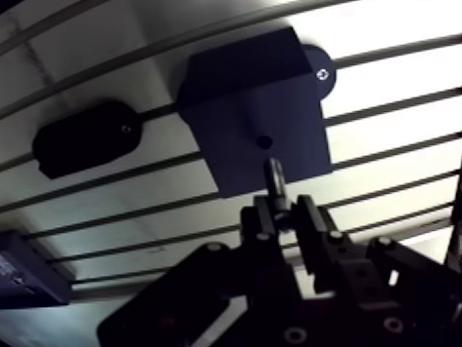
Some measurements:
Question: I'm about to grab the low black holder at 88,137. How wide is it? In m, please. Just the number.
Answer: 0.046

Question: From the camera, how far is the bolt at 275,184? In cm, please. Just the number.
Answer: 19.1

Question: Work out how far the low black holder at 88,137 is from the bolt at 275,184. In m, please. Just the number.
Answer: 0.164

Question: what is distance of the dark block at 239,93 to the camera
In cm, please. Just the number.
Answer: 19.5

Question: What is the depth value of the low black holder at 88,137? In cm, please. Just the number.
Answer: 28.2

